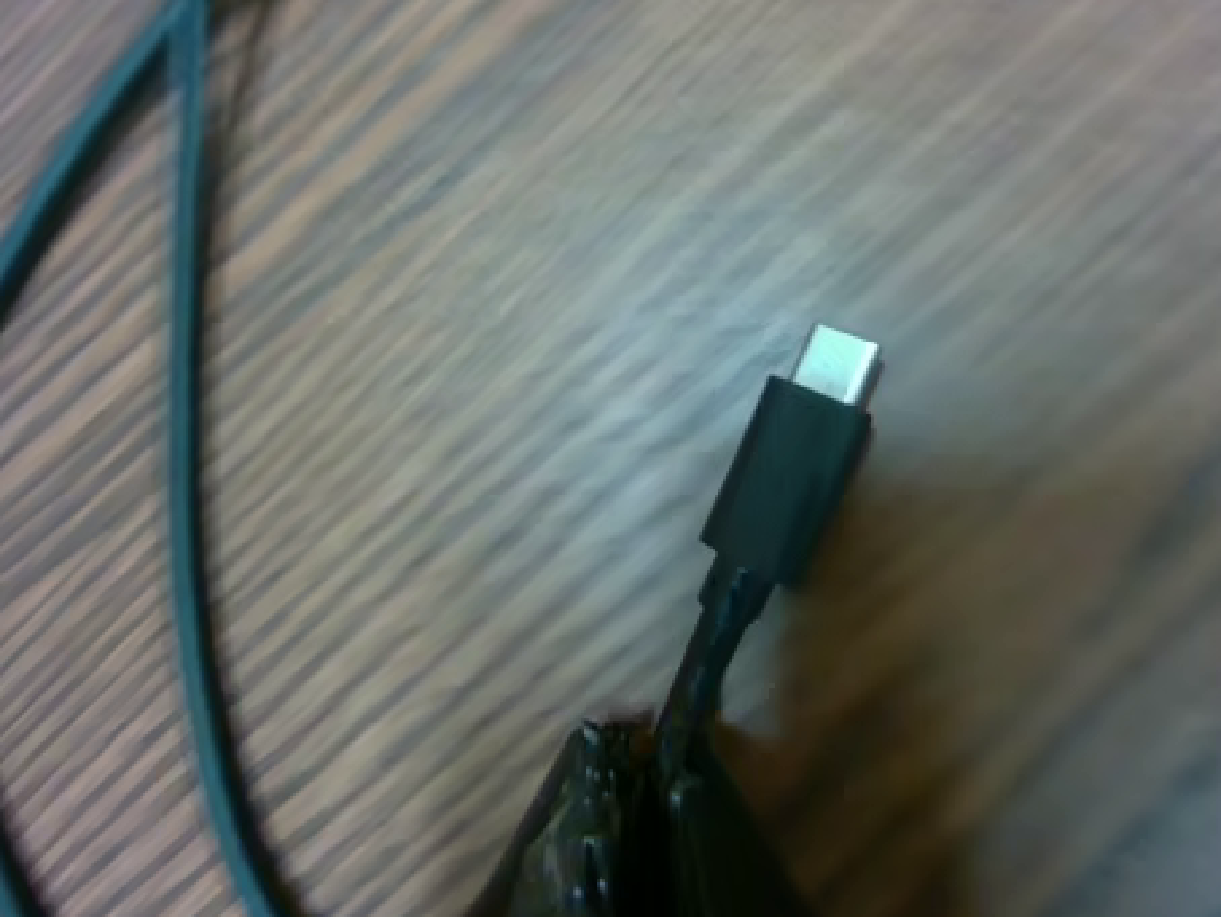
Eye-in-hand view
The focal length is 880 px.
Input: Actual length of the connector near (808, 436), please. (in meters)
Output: 0.028 m
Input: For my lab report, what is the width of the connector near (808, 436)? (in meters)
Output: 0.012 m
